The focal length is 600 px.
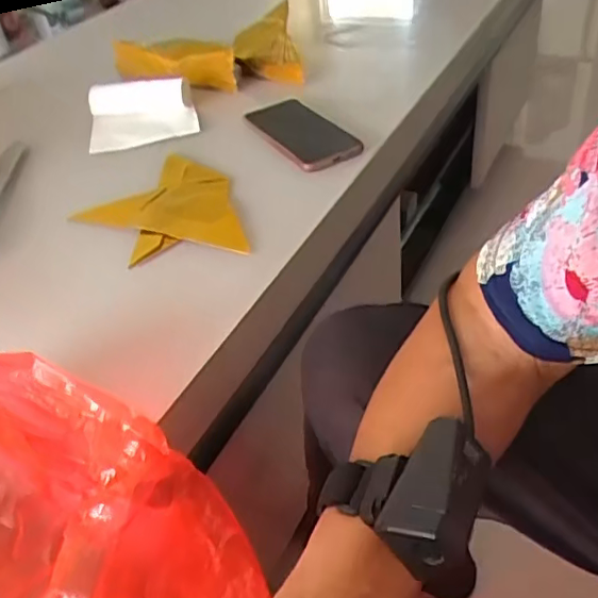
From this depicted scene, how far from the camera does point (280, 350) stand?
56.9 centimetres

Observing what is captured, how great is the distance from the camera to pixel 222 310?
574 mm

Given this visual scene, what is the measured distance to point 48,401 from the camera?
1.369 ft

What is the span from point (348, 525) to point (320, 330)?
0.169m

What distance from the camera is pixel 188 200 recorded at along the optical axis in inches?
24.87

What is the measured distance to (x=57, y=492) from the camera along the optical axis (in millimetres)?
408

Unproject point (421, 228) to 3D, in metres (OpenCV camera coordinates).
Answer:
(0.273, -0.157, 1.338)

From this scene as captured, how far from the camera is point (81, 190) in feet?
2.318

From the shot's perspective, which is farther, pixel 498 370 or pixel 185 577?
pixel 185 577

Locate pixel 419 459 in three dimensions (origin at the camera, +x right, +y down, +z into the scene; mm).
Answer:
(56, 74, 277)

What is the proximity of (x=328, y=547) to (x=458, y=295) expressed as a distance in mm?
163

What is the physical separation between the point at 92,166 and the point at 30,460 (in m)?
0.421

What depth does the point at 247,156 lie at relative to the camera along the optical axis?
0.738 metres

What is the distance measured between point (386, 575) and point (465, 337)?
5.32 inches

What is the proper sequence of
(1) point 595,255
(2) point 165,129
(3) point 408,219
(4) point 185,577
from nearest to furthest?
(1) point 595,255, (4) point 185,577, (2) point 165,129, (3) point 408,219

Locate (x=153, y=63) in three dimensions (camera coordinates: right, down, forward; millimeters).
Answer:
(-214, -347, 886)

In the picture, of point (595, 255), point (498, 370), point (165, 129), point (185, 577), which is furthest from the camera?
point (165, 129)

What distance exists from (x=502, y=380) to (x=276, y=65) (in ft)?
2.037

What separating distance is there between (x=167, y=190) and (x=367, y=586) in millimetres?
498

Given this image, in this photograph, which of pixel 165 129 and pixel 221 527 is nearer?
pixel 221 527

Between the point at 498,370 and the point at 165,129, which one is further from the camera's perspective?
the point at 165,129

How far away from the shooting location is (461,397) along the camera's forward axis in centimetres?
30.6

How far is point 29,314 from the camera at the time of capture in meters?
0.599
